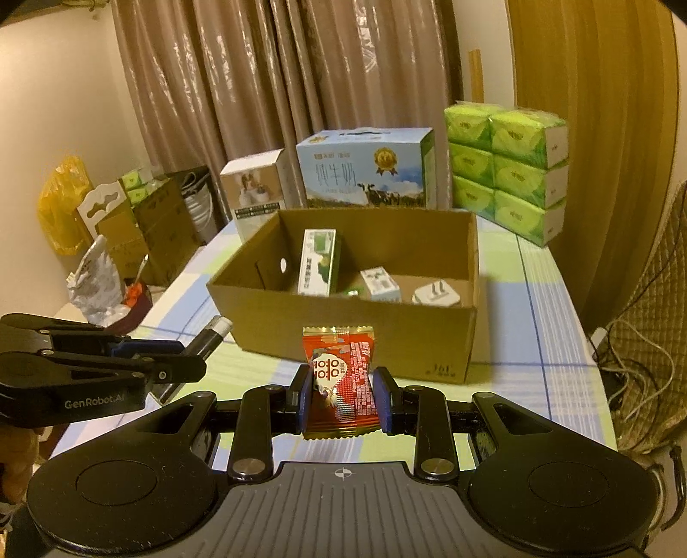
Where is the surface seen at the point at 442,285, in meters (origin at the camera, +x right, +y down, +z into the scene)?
(0.147, -0.018, 0.459)

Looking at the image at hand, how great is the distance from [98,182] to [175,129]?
0.552 m

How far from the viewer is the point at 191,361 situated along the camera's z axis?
188 millimetres

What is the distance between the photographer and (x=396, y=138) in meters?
0.546

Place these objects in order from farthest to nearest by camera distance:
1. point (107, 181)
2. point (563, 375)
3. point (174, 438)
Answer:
point (107, 181) → point (563, 375) → point (174, 438)

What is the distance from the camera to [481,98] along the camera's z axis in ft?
2.553

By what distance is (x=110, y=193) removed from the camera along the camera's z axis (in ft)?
4.113

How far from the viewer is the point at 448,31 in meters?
0.960

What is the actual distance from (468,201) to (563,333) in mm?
396

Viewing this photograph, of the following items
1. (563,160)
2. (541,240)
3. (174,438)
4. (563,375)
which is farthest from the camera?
(541,240)

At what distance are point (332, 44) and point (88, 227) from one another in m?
1.378

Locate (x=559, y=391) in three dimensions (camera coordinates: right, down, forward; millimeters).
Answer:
(270, 117, 322)

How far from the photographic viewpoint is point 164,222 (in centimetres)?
123.4

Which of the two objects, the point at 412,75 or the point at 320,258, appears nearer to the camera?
the point at 320,258

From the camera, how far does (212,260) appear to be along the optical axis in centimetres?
70.2

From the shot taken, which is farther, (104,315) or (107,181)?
(107,181)

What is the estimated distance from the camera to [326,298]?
33.4 cm

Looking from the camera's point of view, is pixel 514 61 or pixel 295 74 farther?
pixel 295 74

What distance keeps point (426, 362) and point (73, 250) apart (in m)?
1.666

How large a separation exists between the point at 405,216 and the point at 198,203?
1363 mm

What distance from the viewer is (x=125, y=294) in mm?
1078

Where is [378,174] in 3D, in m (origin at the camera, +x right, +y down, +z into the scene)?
(0.069, -0.238, 0.593)

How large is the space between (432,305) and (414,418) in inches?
8.50
